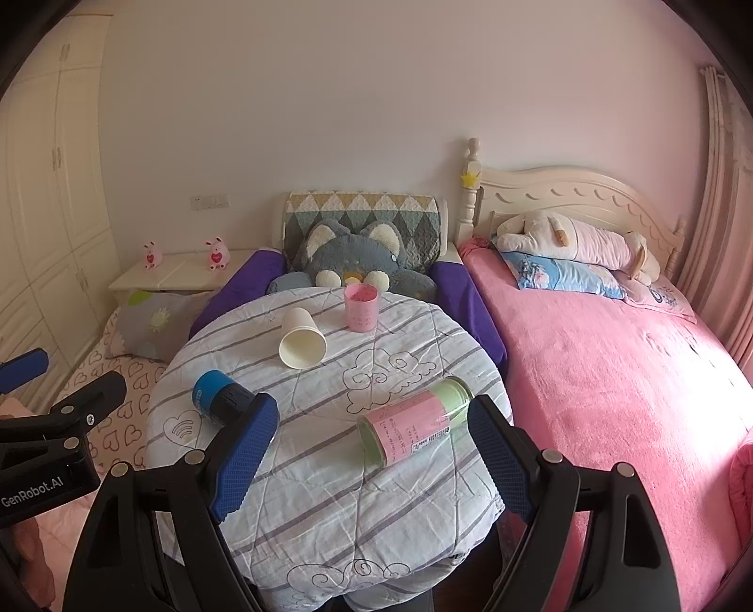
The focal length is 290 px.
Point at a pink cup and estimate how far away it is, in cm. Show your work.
Location: (362, 298)
Edges: (362, 284), (362, 332)
Size in the image = 332 − 284 = 48 px
Actual size ≈ 8.9 cm
Depth = focal length × actual size ÷ size in the image = 290 × 8.9 ÷ 48 = 53.8 cm
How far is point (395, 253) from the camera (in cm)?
111.9
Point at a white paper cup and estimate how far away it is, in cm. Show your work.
Location: (301, 345)
Edges: (282, 336), (326, 342)
Size in the image = √((326 − 282)² + (342 − 336)²) = 44 px
Actual size ≈ 6.8 cm
Depth = focal length × actual size ÷ size in the image = 290 × 6.8 ÷ 44 = 44.8 cm
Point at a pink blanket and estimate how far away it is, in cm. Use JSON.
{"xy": [607, 381], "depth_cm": 60.7}
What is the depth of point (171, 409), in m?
0.350
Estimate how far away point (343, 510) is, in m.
0.267
